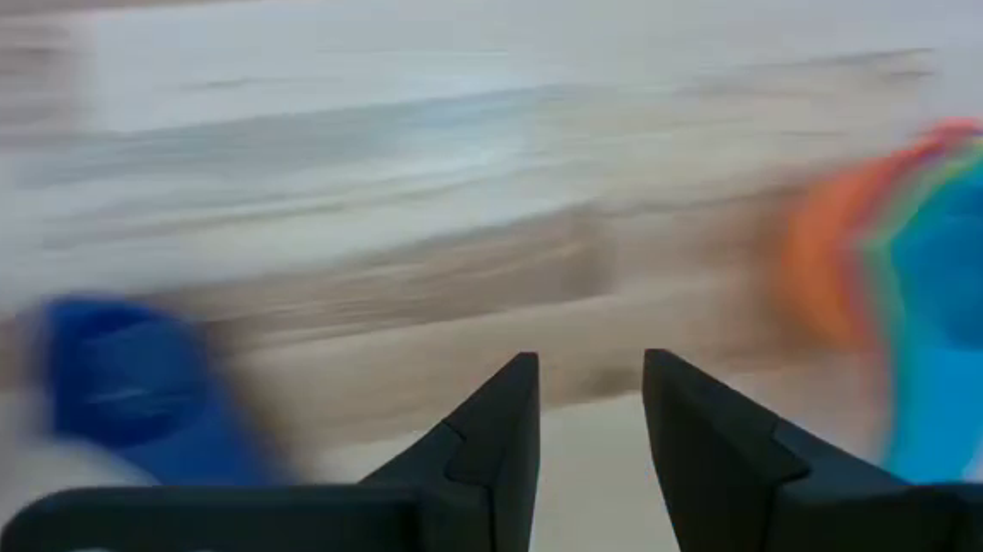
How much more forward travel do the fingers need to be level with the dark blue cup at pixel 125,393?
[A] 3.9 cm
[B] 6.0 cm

B

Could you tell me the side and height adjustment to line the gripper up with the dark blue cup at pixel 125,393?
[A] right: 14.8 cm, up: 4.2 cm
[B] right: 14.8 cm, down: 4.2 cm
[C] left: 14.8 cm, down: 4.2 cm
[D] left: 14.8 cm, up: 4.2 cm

C

